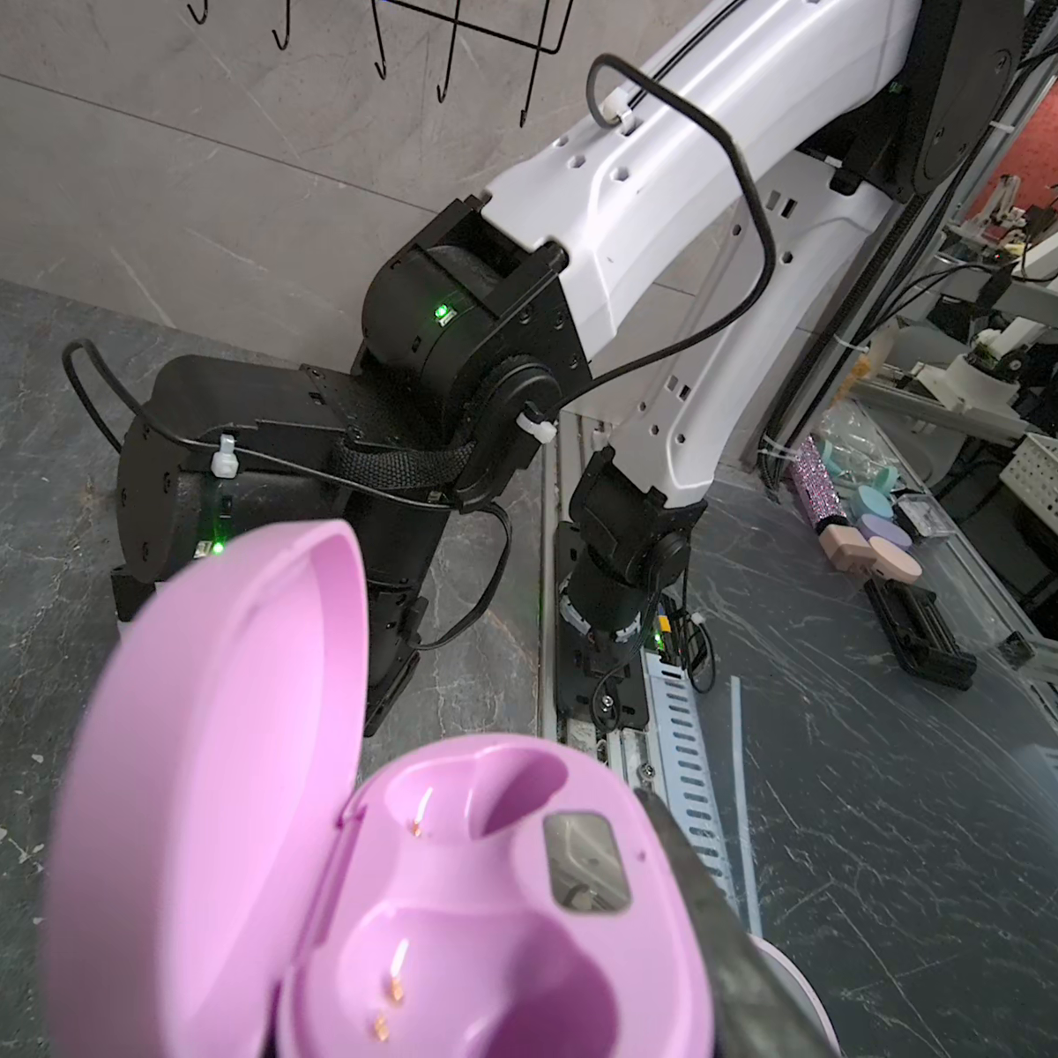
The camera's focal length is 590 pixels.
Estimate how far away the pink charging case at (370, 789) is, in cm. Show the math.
True size: about 5.8 cm
Opposite edges: (60, 789), (628, 789)
Size in pixels = 628 - 60 = 568 px
Distance from the camera = focal length * true size / size in pixels = 590 * 5.8 / 568 = 6.0 cm
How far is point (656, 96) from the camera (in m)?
0.22
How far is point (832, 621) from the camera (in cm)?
59.5
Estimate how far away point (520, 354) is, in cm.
21.5
